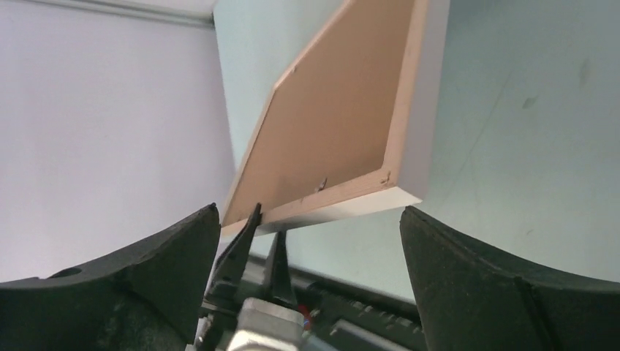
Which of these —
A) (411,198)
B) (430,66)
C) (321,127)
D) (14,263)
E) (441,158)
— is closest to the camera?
(411,198)

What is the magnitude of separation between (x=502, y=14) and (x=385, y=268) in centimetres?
36.6

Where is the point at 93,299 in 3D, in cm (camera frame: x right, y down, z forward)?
(-4.4, 2.5, 6.2)

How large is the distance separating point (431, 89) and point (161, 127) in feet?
2.715

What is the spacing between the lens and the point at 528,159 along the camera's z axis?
32.0cm

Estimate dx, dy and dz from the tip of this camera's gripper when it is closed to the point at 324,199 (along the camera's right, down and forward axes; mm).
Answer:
(10, 0, 73)

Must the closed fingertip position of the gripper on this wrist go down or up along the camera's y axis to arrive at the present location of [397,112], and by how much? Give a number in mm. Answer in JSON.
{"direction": "up", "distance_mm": 55}

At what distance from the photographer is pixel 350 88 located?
306mm

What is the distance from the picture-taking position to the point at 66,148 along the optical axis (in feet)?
2.383

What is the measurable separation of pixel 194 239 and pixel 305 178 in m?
0.189

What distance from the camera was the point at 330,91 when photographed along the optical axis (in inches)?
13.77

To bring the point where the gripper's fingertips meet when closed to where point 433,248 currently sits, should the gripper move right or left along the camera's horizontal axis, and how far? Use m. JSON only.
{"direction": "right", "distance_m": 0.043}

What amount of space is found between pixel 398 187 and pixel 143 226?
831 millimetres

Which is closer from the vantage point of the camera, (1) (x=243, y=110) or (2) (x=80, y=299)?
(2) (x=80, y=299)

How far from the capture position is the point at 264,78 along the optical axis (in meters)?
0.713

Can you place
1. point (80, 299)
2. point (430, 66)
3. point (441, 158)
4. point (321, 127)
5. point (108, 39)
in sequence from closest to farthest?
point (80, 299), point (430, 66), point (321, 127), point (441, 158), point (108, 39)

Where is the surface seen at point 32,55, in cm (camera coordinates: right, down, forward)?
(-62.3, -26.6, 69.5)

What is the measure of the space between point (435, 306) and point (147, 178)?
87.2cm

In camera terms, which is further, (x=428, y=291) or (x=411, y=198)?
(x=411, y=198)

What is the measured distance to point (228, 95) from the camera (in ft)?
2.882

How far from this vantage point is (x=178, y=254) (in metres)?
0.101

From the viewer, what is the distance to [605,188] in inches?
10.86

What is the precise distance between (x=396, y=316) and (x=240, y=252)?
1.059 ft

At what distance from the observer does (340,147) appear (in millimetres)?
267

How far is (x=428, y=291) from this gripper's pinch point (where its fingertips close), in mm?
62

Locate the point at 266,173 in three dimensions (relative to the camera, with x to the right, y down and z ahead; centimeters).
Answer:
(-5.9, -0.3, 40.7)
